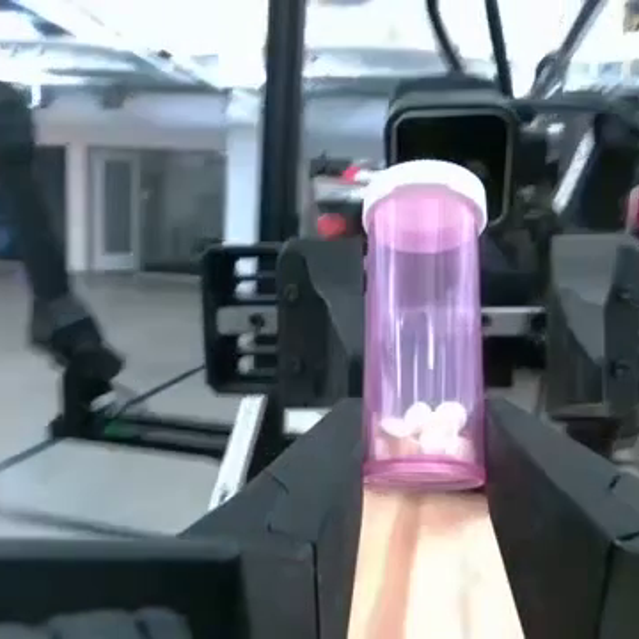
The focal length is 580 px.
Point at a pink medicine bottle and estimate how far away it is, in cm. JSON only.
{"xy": [425, 196], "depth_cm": 11.5}
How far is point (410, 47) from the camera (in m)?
4.58
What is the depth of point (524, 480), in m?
0.08
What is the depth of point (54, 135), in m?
5.08
